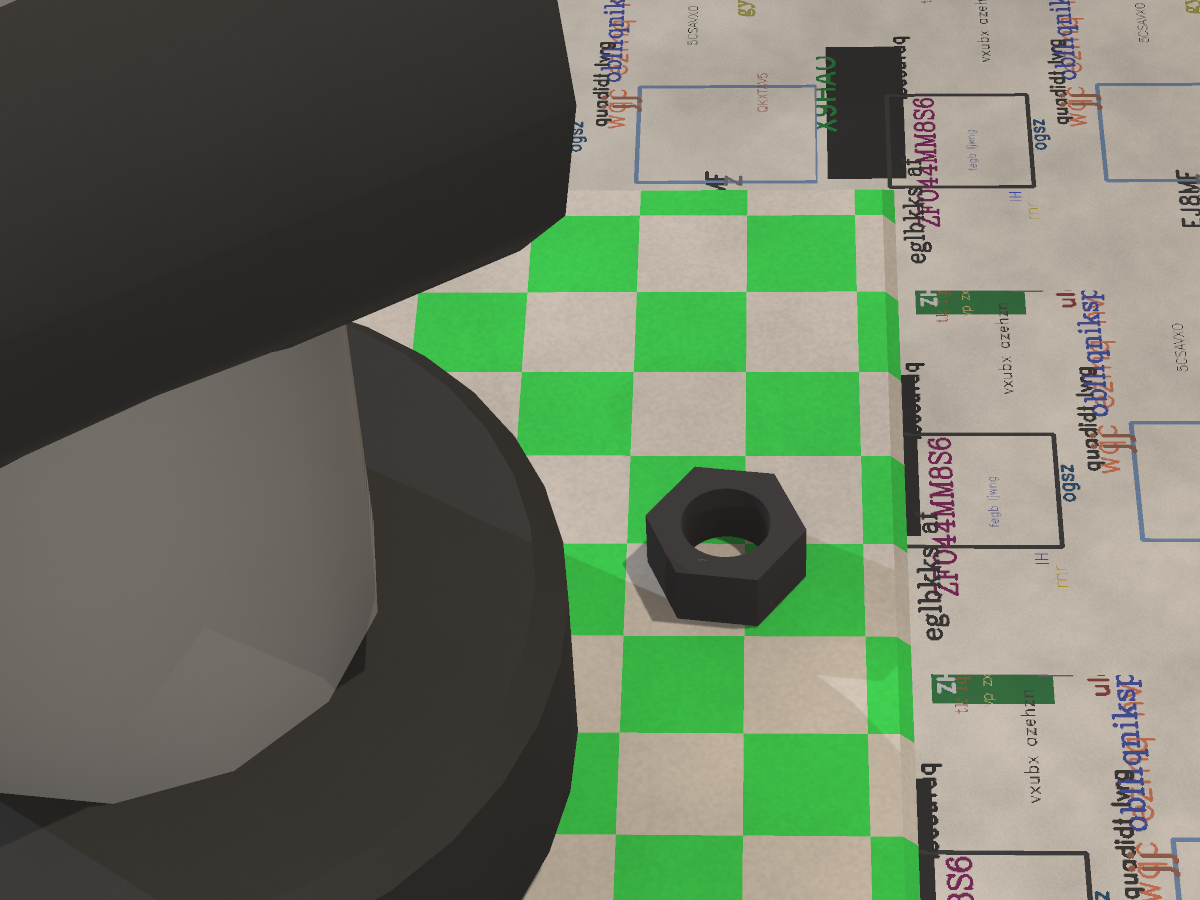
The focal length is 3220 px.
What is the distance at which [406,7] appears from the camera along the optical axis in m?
0.309

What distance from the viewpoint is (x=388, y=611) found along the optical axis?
1.313 ft

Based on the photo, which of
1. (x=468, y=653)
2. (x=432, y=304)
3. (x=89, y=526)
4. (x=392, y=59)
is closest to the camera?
(x=392, y=59)

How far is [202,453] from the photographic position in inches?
13.65

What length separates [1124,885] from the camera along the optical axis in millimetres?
1171

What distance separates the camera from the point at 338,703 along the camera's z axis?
39.1 cm

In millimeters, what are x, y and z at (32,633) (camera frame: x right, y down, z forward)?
(-63, 20, 359)

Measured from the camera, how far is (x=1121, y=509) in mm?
1291

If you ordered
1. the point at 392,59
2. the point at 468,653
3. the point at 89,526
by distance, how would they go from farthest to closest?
the point at 468,653 → the point at 89,526 → the point at 392,59

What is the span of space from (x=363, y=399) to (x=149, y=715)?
0.067 metres

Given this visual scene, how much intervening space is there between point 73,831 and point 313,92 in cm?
11.2

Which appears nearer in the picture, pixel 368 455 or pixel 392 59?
pixel 392 59

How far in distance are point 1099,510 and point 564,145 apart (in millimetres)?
984

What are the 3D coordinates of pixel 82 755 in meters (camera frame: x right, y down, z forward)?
(-0.060, 0.036, 0.376)

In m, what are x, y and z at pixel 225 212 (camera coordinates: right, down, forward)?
(-0.036, -0.023, 0.311)

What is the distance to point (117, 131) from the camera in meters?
0.301

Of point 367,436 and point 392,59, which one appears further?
point 367,436

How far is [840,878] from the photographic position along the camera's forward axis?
0.413 meters

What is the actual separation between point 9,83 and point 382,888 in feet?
0.397

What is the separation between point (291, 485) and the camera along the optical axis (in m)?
0.362

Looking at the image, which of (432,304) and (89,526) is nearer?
(89,526)

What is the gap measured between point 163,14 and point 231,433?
62 millimetres

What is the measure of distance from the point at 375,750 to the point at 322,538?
2.8cm
